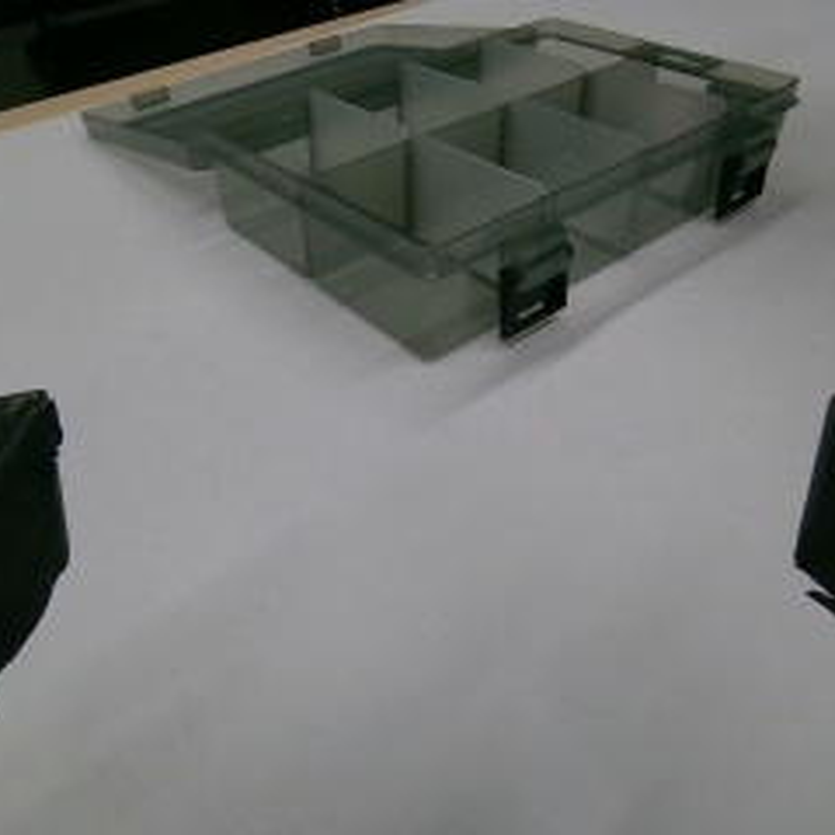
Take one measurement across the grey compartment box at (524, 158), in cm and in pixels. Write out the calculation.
True size ≈ 21.4 cm
Edges: (246, 234), (793, 85)
Size in pixels = √((793 - 246)² + (234 - 85)²) = 567 px
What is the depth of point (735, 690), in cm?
15.3
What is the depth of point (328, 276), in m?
0.265
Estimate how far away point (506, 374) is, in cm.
23.2
